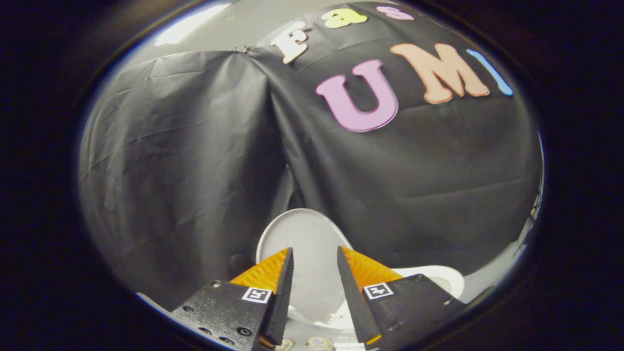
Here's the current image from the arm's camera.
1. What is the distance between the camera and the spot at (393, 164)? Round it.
That's 0.48 m.
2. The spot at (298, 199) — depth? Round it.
Estimated at 0.67 m.
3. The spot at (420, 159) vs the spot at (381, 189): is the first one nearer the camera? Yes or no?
Yes.
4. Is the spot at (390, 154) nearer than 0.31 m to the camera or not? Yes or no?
No.
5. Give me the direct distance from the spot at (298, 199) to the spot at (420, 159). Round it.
They're about 0.52 m apart.
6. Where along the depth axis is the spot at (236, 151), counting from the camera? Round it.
Looks like 0.53 m.
